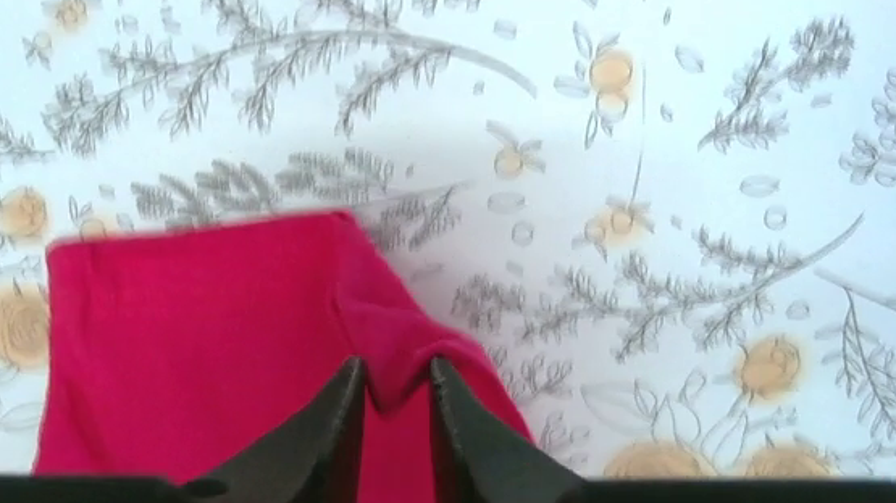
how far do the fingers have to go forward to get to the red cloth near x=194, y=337 1.6 in along the approach axis.
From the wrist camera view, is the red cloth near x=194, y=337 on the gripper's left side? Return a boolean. true
